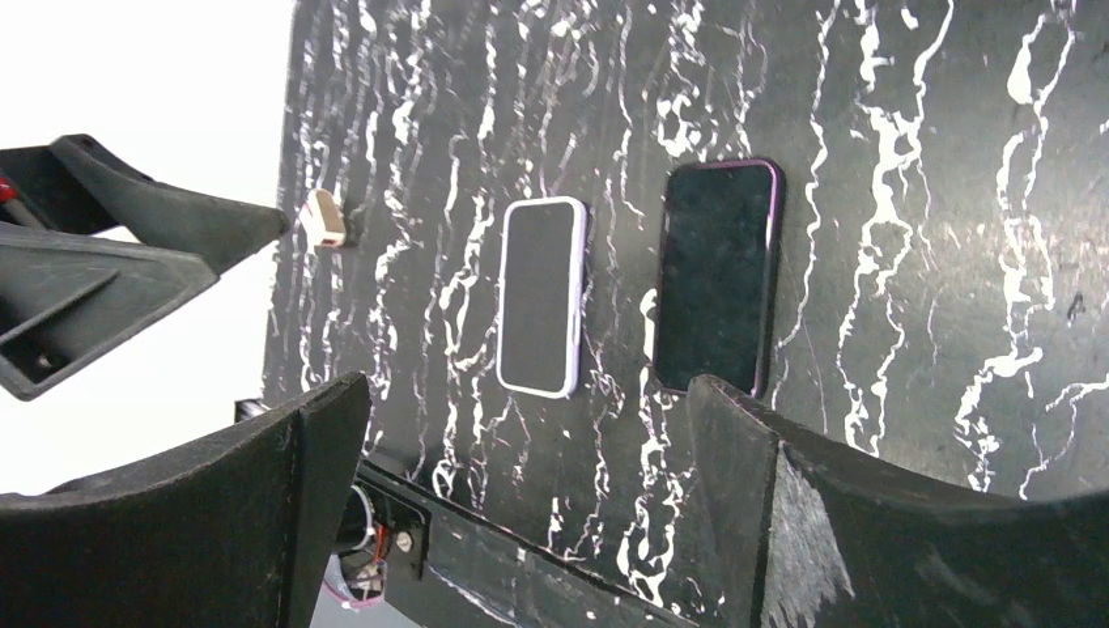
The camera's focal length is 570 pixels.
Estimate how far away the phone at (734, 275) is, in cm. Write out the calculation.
Actual size ≈ 7.3 cm
Edges: (661, 270), (775, 279)
Apparent size = sqrt((775 - 661)^2 + (279 - 270)^2) = 114 px
Distance from the camera = focal length * actual size / apparent size = 570 * 7.3 / 114 = 36.5 cm
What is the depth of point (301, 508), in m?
0.109
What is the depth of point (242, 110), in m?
0.721
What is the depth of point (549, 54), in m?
0.456
